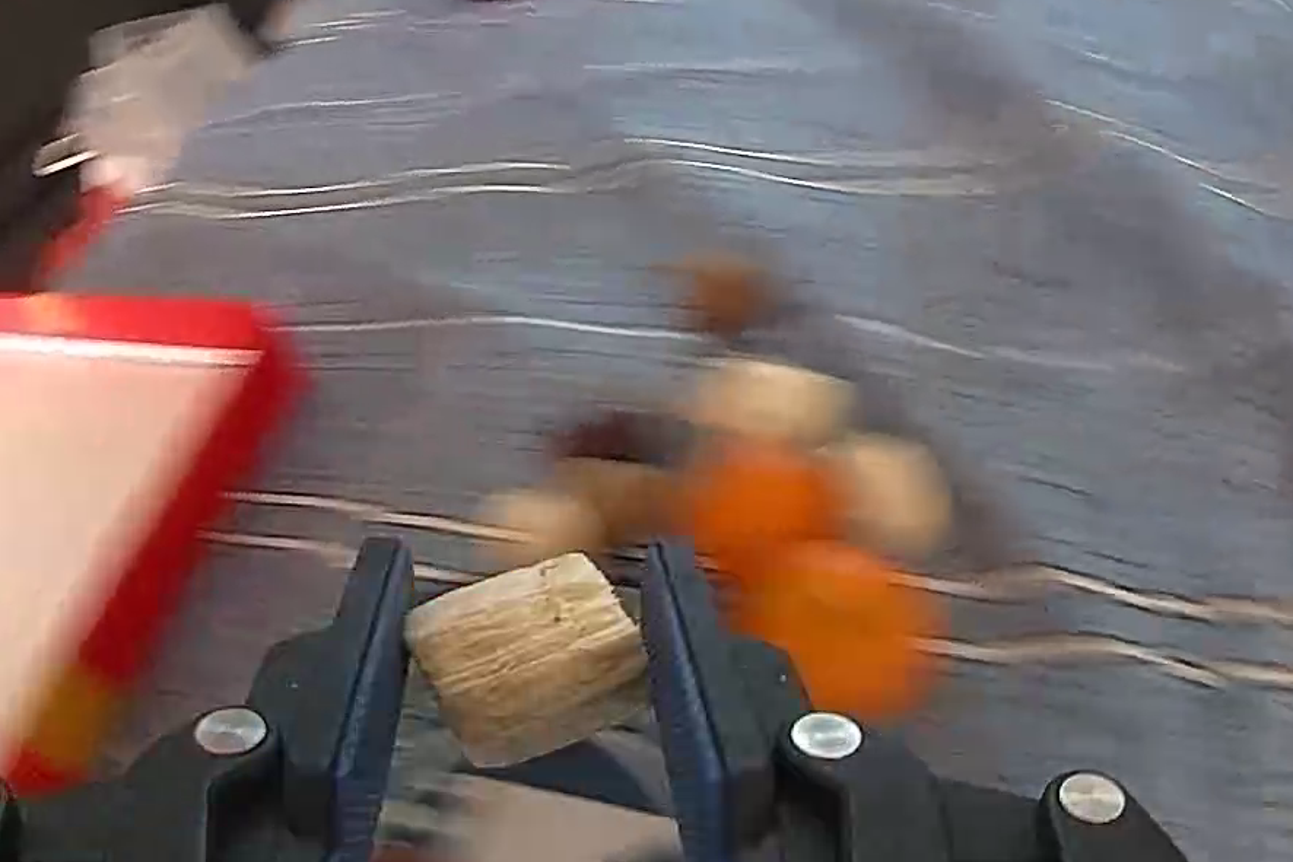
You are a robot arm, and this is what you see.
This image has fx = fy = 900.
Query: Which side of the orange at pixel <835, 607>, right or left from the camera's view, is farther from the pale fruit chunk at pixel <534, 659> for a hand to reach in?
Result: right
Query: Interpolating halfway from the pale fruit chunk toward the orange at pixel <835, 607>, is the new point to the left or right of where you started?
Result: right
